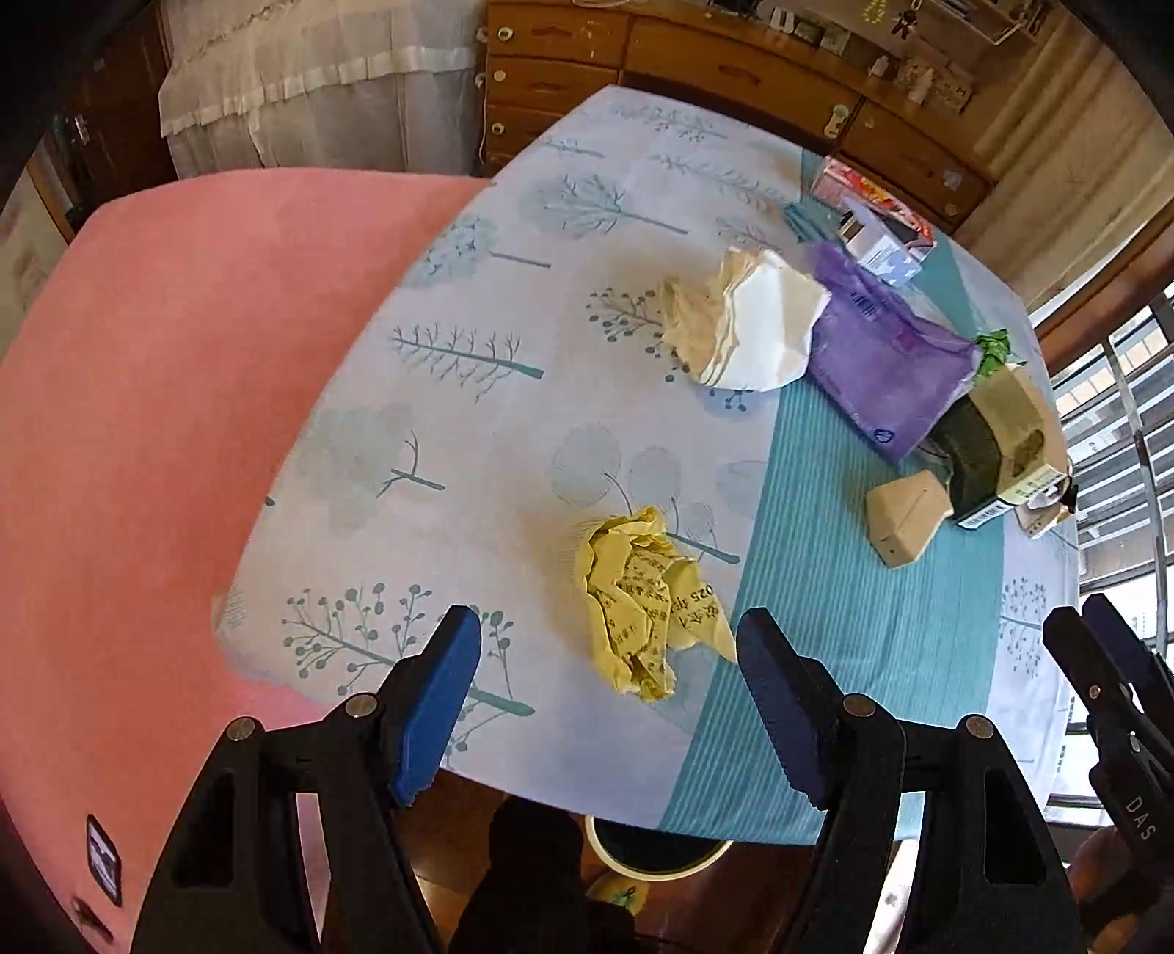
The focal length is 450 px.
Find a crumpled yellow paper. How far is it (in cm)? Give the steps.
Location: (646, 598)
Edge pixels: (587, 631), (701, 577)
Apparent span = sqrt((701 - 587)^2 + (631 - 577)^2) = 126 px
True span ≈ 5.2 cm
Distance = focal length * true span / apparent span = 450 * 5.2 / 126 = 18.6 cm
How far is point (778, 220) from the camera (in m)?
0.330
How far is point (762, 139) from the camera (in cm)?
39.7
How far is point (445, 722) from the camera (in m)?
0.086
